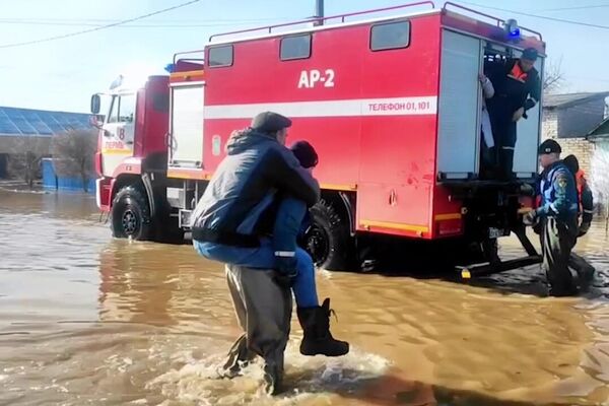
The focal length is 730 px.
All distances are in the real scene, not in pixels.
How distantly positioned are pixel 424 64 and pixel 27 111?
175ft

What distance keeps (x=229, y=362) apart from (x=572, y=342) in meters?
3.04

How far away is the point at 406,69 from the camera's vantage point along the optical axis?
855 centimetres

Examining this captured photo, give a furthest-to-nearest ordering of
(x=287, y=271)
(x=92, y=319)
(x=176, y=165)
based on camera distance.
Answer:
(x=176, y=165) → (x=92, y=319) → (x=287, y=271)

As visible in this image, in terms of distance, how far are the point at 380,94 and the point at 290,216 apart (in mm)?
4638

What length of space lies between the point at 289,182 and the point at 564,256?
485 cm

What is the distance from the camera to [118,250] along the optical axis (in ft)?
38.7

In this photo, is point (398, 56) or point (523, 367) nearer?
point (523, 367)

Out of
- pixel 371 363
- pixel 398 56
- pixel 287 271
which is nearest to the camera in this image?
pixel 287 271

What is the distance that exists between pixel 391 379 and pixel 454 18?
189 inches

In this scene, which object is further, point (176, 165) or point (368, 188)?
point (176, 165)

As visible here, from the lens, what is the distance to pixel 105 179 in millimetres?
14164

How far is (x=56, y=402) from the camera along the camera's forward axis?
14.8ft

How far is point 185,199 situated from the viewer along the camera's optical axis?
12.2 metres

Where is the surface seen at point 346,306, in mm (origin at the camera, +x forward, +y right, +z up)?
(7664, 442, -1080)

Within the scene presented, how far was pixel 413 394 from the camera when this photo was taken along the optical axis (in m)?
4.83

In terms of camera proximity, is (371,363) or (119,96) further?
(119,96)

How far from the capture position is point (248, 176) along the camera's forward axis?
4.49 m

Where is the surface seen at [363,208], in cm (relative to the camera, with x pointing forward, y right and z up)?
(909, 74, -7)

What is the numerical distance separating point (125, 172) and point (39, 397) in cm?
898

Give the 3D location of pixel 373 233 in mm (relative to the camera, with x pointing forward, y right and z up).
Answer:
(9617, 901, -407)

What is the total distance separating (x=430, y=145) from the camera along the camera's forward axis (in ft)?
27.4

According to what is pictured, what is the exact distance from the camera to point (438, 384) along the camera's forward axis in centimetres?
507
